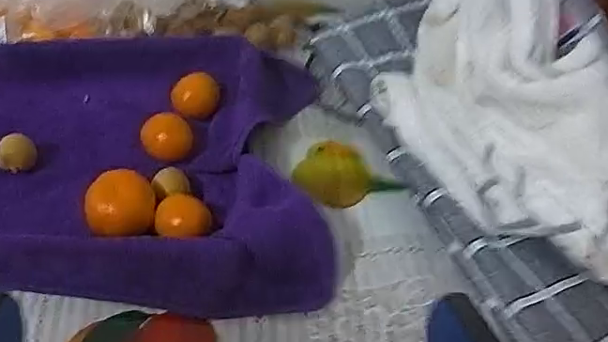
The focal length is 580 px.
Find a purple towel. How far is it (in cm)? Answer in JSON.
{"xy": [284, 242], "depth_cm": 29.7}
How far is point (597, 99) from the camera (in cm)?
28.3
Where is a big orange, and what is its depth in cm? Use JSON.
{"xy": [117, 200], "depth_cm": 32.4}
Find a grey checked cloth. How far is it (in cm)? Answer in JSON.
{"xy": [560, 318], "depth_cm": 25.4}
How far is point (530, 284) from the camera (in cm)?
27.3
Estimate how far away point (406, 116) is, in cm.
35.2
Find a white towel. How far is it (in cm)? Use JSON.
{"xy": [539, 141], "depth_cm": 29.3}
